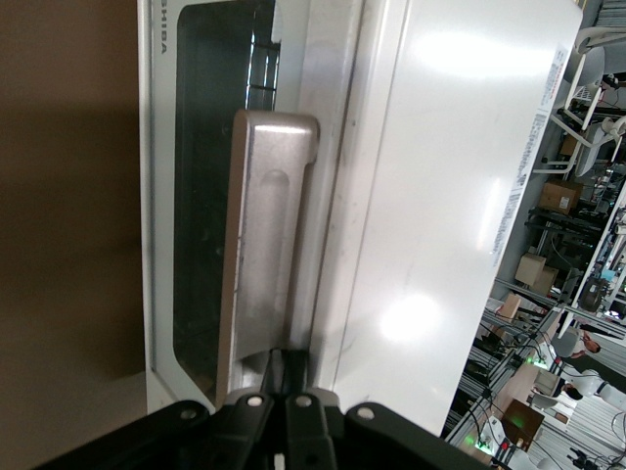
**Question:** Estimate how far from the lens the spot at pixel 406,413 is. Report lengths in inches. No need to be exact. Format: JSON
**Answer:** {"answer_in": 10}

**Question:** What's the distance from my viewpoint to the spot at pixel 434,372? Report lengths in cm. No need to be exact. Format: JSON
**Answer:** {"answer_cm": 26}

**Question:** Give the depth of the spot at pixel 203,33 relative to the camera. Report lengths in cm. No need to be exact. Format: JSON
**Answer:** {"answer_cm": 18}

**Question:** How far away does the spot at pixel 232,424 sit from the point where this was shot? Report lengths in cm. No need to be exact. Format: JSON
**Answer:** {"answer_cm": 10}

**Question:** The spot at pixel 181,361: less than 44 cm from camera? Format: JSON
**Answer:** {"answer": true}

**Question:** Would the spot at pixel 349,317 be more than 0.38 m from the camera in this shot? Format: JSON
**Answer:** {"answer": false}

